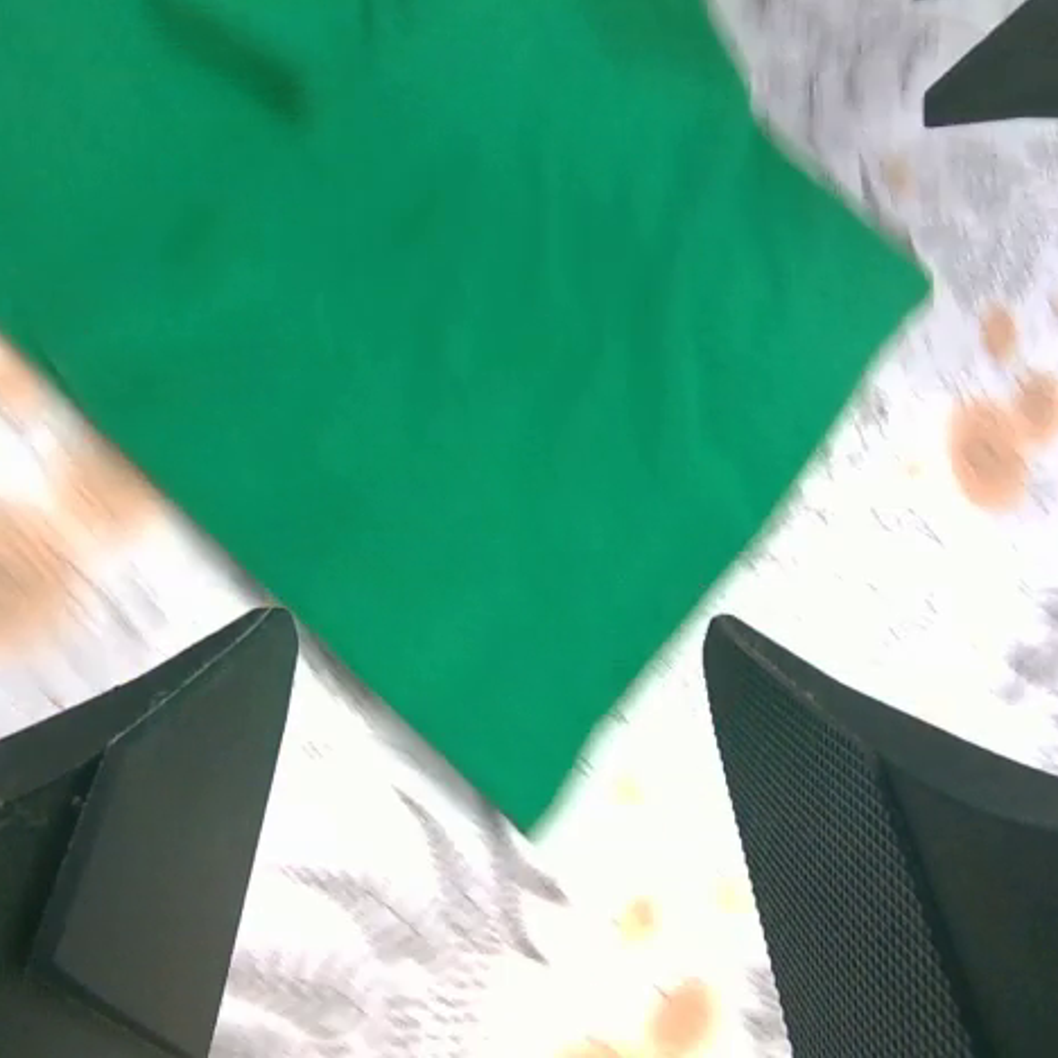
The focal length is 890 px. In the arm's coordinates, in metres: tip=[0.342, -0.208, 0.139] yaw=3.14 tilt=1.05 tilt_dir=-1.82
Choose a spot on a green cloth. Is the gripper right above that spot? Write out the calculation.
Green cloth: at (439, 276)
Going straight down, the gripper lands at: (341, 631)
Offset right in the image ≈ 0.024 m
Offset up in the image ≈ 0.104 m
Image right, in the arm's axes = (cos(yaw), sin(yaw)) = (cos(3.14), sin(3.14)) = (-1.000, 0.002)
Image up, in the arm's axes = (-sin(yaw), cos(yaw)) = (-0.002, -1.000)
Move = offset right * image right + offset up * image up = 0.024 * (-1.000, 0.002) + 0.104 * (-0.002, -1.000) = (-0.024, -0.104) m
New position = tip + move = (0.342, -0.208) + (-0.024, -0.104) = (0.318, -0.312) m
Length of the move = sqrt((-0.024)^2 + (-0.104)^2) = 0.107 m
Lined up (within 0.02 m)? 0.107 >= 0.02, so no
